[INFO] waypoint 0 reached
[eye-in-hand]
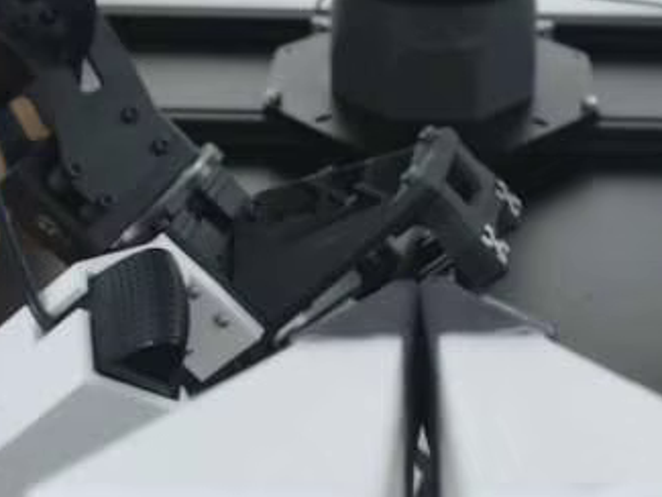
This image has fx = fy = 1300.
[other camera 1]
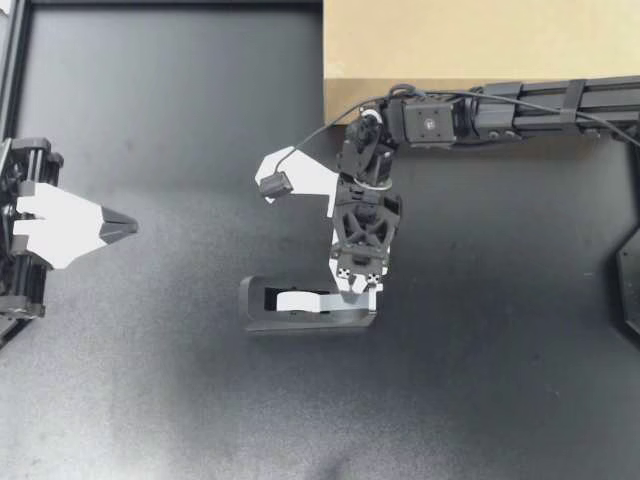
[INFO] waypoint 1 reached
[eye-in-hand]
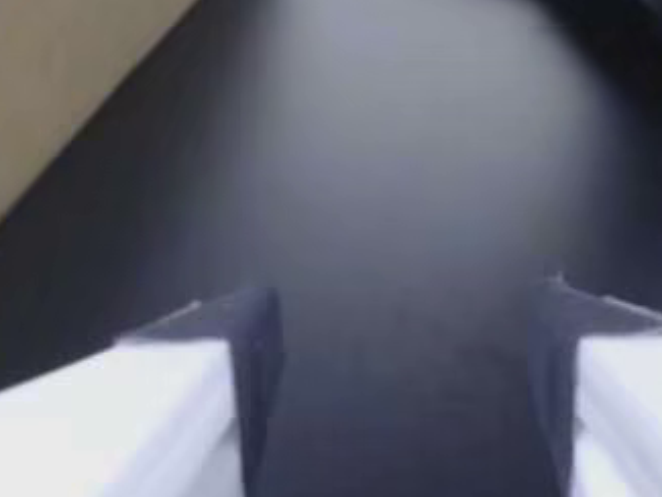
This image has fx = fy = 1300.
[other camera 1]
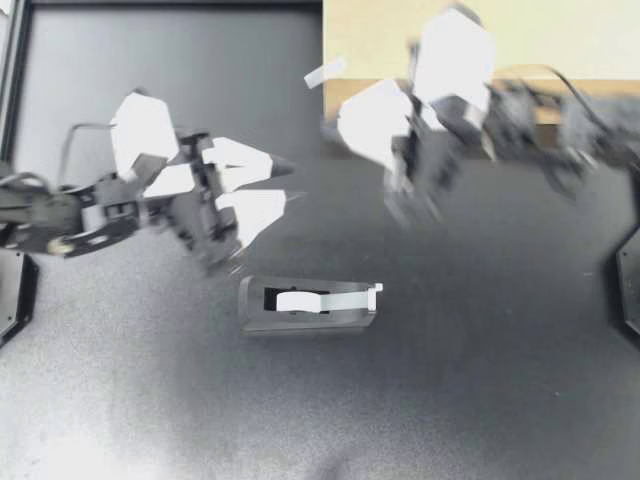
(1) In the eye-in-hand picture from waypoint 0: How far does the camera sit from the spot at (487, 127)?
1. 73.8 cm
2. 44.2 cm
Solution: 1
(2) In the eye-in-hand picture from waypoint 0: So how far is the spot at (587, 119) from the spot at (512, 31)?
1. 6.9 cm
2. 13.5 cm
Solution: 1
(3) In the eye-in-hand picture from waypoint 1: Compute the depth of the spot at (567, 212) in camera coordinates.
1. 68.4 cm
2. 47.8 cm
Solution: 2
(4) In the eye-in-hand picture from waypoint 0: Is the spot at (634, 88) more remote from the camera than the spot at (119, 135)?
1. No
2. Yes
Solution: 2
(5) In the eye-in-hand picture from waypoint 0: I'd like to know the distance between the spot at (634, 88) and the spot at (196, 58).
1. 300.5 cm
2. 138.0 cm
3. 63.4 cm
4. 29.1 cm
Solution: 4
